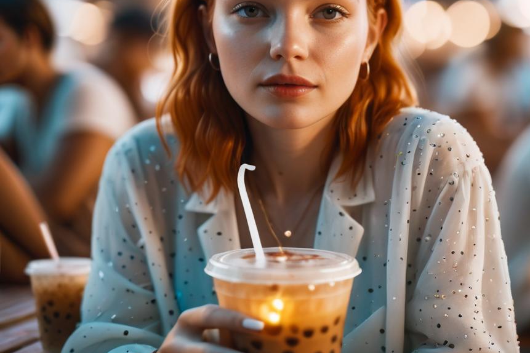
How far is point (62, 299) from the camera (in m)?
1.566
